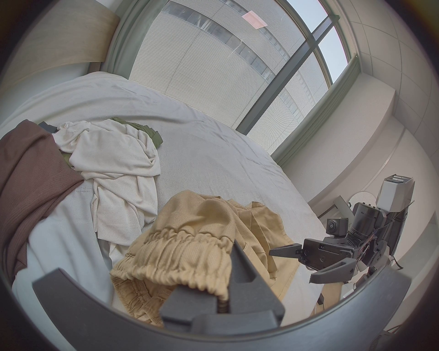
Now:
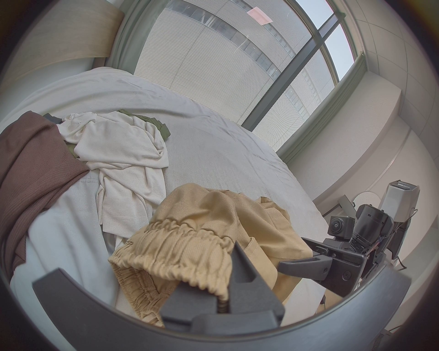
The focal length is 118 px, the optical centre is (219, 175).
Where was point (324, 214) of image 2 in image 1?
[319, 216]
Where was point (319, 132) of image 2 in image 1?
[313, 134]
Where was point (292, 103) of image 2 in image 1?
[285, 107]
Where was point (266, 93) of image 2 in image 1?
[260, 96]
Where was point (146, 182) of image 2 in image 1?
[138, 191]
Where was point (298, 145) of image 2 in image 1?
[292, 148]
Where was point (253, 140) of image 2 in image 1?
[247, 144]
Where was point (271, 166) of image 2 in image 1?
[265, 170]
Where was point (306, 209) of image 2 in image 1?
[301, 211]
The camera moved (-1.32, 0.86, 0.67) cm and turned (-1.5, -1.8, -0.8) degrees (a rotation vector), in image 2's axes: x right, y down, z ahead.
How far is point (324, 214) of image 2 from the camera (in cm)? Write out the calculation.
Match in image 1: (319, 216)
Lens distortion: too large to triangulate
Depth ≈ 175.7 cm
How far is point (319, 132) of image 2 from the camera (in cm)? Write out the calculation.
Match in image 1: (313, 134)
Lens distortion: too large to triangulate
Depth ≈ 153.2 cm
